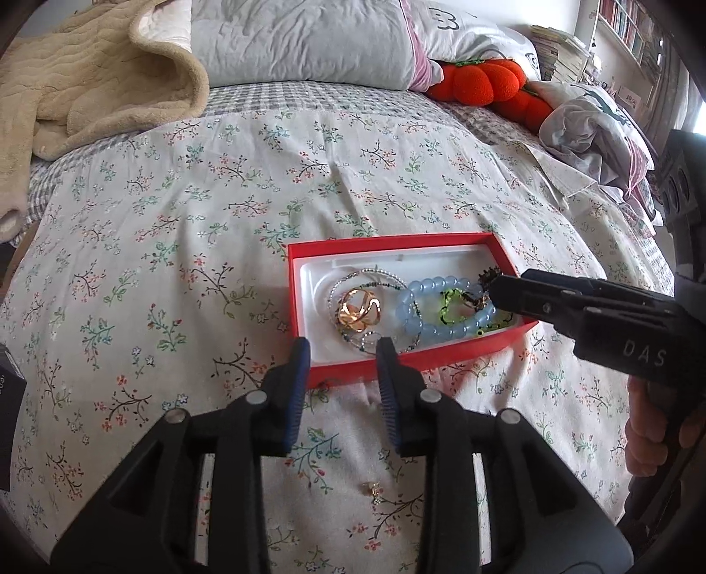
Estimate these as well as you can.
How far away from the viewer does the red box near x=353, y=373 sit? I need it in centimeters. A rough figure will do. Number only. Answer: 16
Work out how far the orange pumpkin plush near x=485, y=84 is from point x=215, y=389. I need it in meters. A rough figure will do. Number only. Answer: 0.89
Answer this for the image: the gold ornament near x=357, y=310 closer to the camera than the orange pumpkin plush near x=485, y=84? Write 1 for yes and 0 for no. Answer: 1
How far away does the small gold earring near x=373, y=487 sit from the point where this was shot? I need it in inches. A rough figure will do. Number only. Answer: 6
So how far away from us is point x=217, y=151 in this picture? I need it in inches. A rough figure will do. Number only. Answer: 13
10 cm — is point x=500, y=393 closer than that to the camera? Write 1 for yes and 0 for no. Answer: 0
